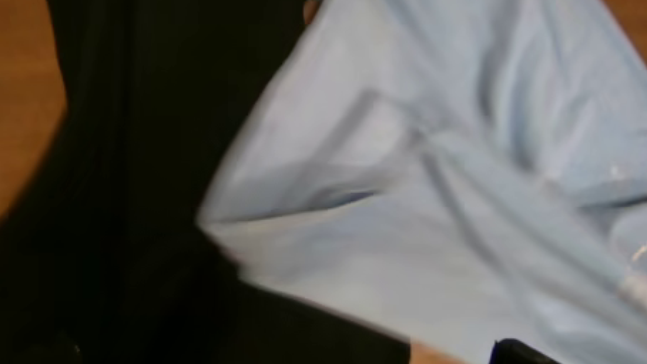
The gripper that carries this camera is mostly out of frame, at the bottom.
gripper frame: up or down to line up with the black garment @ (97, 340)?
down
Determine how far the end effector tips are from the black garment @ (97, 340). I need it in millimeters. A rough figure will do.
238 mm
